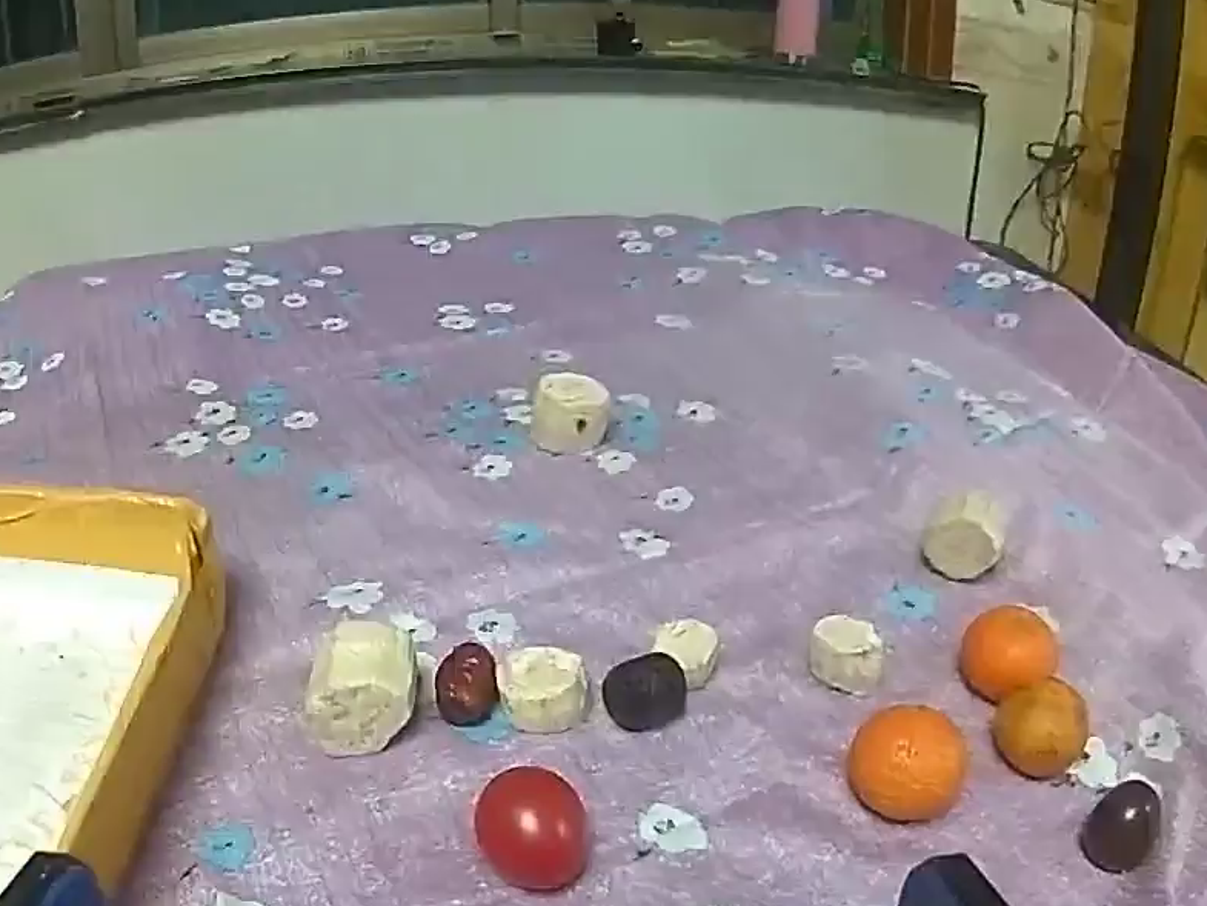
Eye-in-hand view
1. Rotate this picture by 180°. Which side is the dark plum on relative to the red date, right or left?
left
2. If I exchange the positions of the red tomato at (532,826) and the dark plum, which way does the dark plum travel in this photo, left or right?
left
